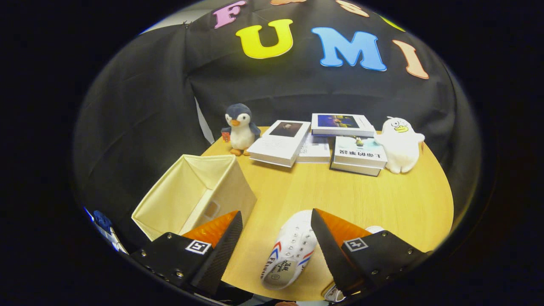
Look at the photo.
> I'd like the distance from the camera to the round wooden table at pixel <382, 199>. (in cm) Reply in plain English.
Estimated at 29.1cm.
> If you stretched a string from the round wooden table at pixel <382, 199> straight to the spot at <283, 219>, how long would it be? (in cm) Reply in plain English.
Around 28.4cm.
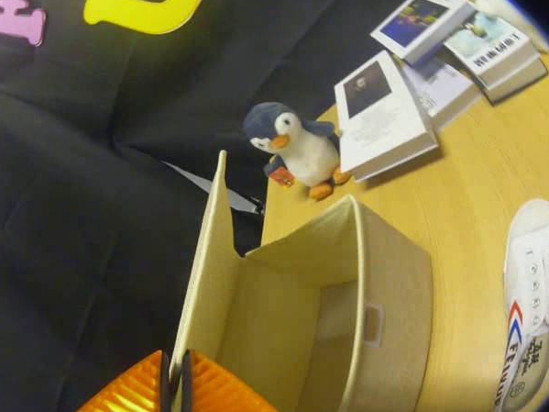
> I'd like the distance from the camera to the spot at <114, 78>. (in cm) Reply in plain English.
Estimated at 74.7cm.
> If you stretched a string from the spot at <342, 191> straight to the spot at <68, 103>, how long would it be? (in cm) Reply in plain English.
Around 92.3cm.
